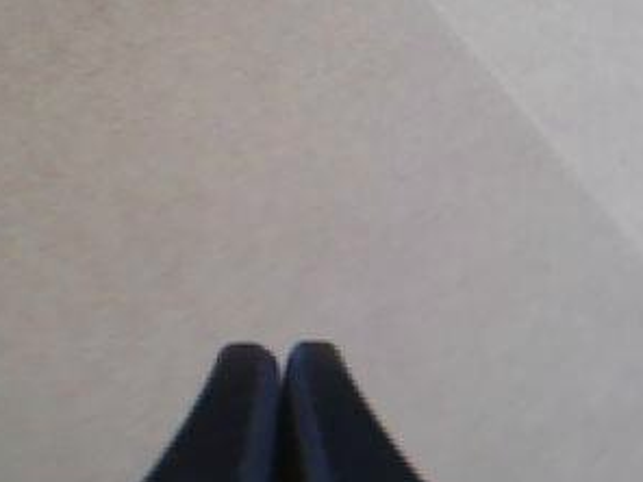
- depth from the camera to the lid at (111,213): 11.9 in
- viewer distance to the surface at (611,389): 11.4 in
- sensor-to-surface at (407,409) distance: 11.0 in
